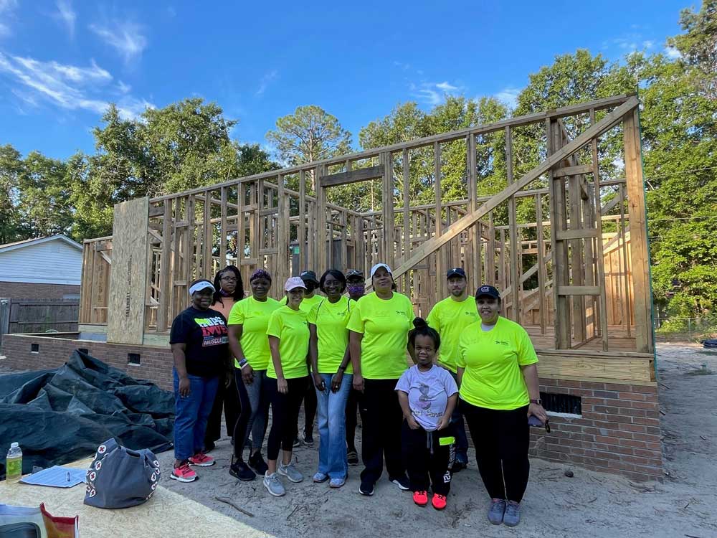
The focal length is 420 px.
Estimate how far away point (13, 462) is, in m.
3.21
